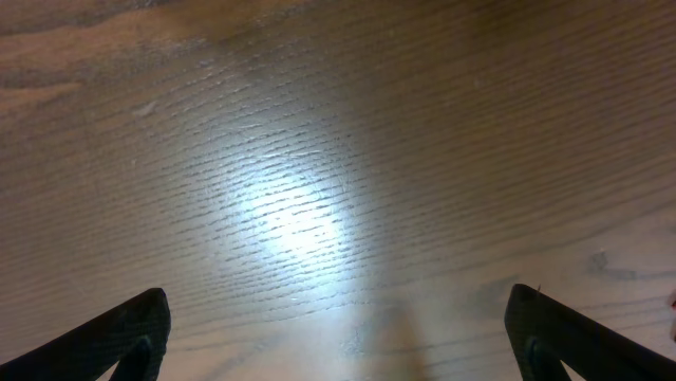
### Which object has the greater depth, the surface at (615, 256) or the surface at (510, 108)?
the surface at (615, 256)

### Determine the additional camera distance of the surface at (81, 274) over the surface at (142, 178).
2.6 centimeters

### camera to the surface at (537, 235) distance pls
20.2 centimeters

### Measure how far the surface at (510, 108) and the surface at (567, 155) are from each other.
4.5 centimeters

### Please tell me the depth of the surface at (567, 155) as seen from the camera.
17.8 centimeters

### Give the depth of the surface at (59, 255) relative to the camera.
19.1 centimeters

